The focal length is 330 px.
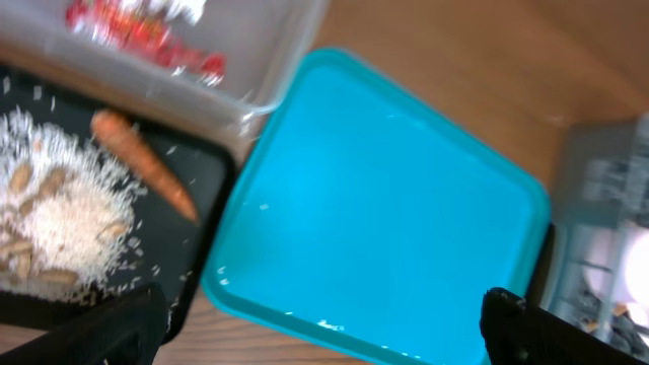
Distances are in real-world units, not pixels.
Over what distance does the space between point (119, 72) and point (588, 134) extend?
1.947ft

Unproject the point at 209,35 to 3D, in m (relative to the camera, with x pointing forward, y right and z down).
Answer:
(0.326, -0.116, -0.147)

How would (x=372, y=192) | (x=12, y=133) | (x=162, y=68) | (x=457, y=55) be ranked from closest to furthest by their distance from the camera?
1. (x=162, y=68)
2. (x=12, y=133)
3. (x=372, y=192)
4. (x=457, y=55)

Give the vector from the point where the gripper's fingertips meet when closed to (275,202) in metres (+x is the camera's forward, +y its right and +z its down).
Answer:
(0.256, -0.053, -0.014)

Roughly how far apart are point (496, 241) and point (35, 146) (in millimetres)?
529

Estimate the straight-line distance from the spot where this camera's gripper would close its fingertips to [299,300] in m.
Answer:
0.282

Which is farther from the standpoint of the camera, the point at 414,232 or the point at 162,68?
the point at 414,232

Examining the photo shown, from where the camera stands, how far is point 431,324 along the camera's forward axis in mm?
417

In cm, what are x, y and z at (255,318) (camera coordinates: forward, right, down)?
(33.0, -7.2, 13.6)

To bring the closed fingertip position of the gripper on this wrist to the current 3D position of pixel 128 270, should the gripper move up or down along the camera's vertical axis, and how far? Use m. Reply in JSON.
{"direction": "down", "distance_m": 0.046}

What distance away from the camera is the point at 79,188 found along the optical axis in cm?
29.0

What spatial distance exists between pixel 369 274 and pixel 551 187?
1.058 feet

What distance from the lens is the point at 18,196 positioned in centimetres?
27.4

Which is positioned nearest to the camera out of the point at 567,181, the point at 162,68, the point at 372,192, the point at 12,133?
the point at 162,68

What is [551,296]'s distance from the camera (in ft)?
1.440

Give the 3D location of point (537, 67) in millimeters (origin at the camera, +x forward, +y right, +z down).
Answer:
(489, 317, -175)

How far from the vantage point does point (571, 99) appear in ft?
1.683

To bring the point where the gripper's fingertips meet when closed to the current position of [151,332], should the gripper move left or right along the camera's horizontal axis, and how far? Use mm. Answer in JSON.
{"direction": "left", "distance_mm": 46}

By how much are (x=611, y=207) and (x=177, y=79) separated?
1.704ft

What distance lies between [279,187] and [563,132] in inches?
17.82

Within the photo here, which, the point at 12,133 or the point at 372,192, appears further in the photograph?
the point at 372,192

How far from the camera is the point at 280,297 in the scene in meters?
0.352

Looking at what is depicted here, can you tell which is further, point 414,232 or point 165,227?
point 414,232

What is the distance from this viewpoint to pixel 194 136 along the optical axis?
1.049ft

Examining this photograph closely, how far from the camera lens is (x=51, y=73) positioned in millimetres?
285

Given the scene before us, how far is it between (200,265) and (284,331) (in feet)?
0.360

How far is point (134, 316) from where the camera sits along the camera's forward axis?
0.080 metres
